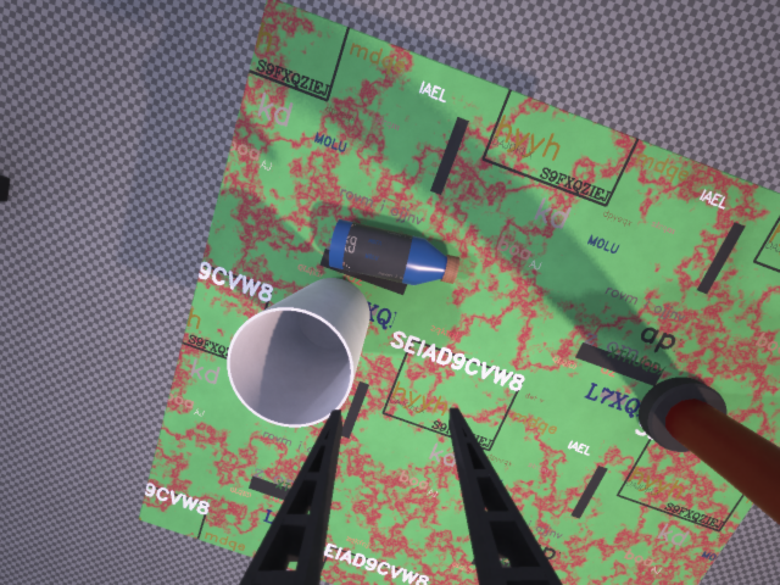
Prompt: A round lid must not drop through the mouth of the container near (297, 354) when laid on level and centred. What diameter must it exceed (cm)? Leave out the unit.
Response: 9.3

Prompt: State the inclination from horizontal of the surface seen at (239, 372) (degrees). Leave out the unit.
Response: 89

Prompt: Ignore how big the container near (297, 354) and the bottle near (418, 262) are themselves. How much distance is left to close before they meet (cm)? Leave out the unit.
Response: 1.6

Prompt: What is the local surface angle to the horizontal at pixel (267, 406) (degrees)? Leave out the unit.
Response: 89

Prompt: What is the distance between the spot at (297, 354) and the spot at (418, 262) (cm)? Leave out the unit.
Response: 16.5

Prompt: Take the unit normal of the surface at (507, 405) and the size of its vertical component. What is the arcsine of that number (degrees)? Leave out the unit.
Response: 90

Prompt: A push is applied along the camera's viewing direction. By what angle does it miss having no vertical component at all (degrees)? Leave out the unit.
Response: 78

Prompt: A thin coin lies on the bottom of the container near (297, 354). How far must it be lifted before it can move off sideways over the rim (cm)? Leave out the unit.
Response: 15.8

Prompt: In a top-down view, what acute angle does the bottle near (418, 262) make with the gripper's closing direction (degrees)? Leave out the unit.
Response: 14

